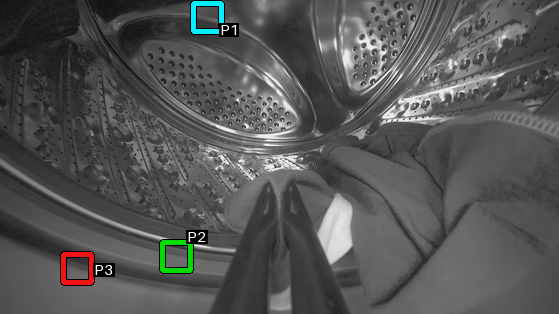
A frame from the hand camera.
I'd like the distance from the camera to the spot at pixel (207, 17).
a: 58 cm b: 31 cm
b
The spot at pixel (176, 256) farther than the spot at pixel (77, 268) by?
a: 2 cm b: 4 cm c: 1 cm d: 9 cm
b
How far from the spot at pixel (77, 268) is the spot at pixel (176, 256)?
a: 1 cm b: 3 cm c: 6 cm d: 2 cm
c
